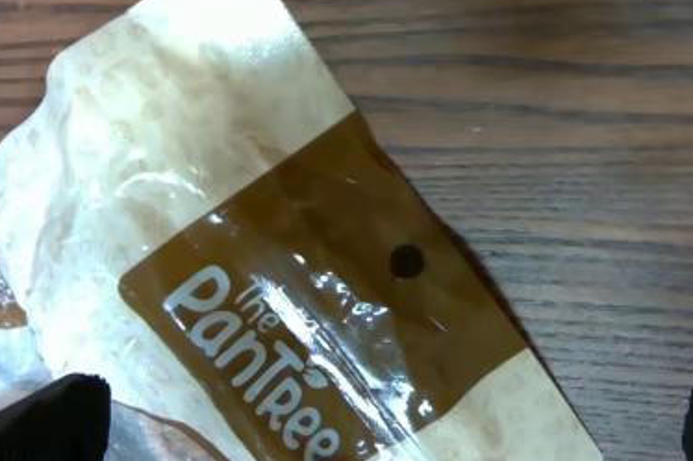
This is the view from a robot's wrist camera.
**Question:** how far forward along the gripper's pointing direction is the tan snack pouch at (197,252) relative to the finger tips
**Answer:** 4.2 centimeters in the pointing direction.

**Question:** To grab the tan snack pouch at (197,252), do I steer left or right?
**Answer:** Should be left.

